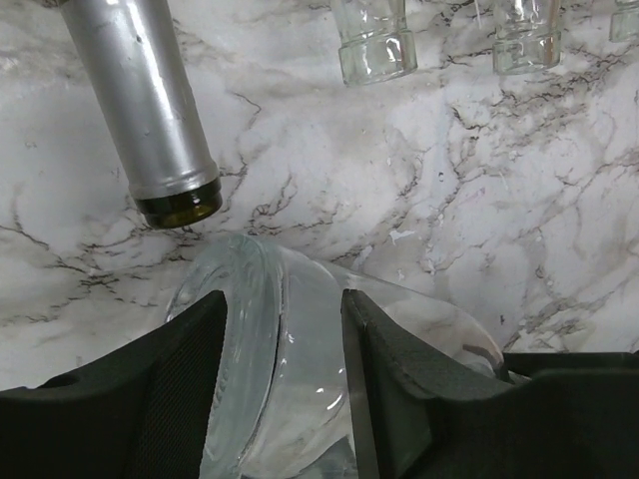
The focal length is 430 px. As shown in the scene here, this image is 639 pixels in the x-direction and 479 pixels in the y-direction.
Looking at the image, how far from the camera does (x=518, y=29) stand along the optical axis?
211 millimetres

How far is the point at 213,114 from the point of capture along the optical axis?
187mm

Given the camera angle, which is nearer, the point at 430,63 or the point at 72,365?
the point at 72,365

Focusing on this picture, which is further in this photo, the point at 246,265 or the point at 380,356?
the point at 246,265

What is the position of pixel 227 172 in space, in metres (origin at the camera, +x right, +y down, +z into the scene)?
(-0.042, -0.031, 0.197)

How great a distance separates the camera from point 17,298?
0.554 ft

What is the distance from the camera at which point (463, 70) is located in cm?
24.7

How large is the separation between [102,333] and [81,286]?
0.024 metres

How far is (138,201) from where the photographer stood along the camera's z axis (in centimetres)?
13.5

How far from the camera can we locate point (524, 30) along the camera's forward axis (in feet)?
0.687

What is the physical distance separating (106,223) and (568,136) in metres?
0.300

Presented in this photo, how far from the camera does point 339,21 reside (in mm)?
170

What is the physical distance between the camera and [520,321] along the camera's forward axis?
0.338m

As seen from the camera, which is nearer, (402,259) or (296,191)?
(296,191)

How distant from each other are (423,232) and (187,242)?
0.141 metres

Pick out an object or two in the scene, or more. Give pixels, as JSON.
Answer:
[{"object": "glass", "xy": [296, 330]}]

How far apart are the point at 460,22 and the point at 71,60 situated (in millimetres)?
194

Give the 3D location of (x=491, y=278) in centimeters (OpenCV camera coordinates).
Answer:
(12.1, 2.8, 30.7)
